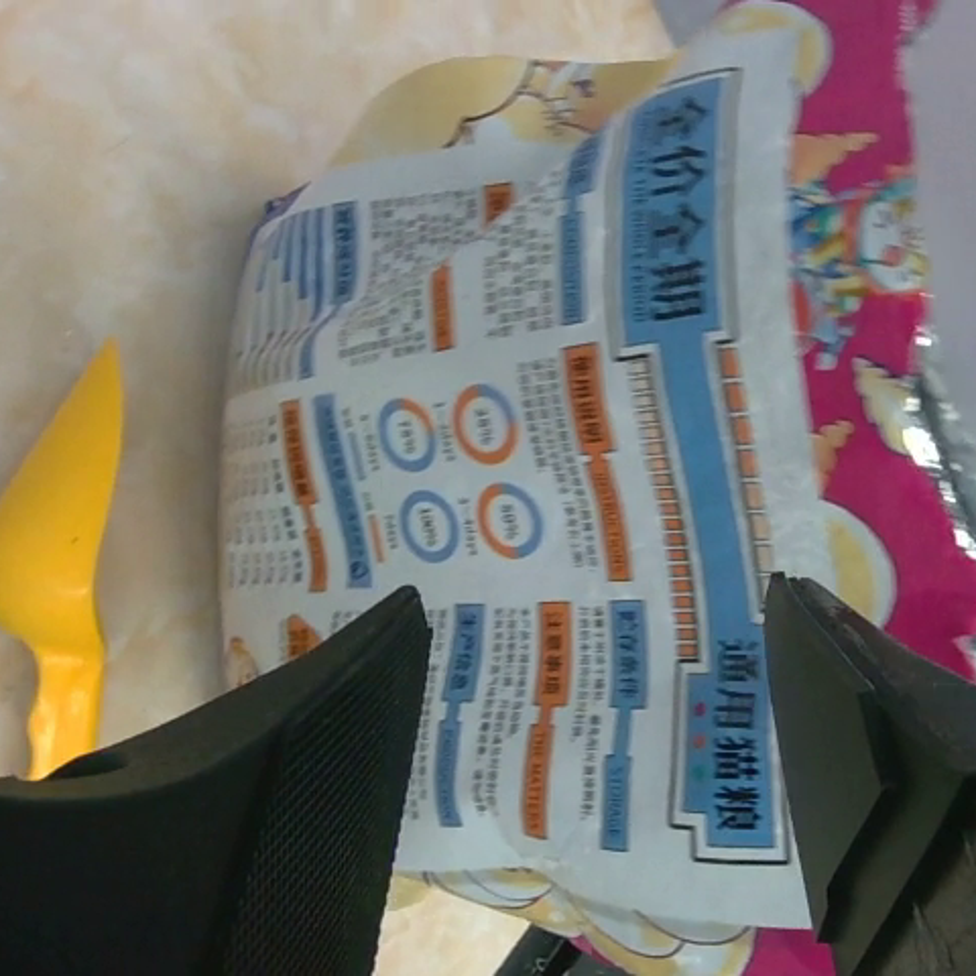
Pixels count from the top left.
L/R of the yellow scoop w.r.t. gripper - Left.
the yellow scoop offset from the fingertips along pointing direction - 0.101 metres.
